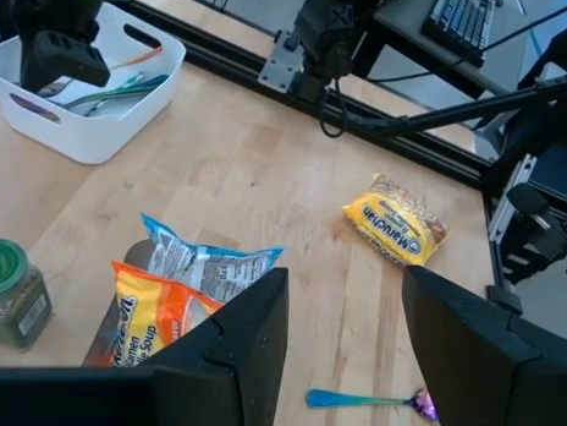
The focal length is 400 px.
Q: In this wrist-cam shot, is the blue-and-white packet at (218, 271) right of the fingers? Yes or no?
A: no
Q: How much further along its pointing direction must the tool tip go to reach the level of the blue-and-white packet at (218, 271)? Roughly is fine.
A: 19cm
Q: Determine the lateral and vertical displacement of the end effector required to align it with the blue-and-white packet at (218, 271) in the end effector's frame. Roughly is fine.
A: 8cm to the left, 10cm down
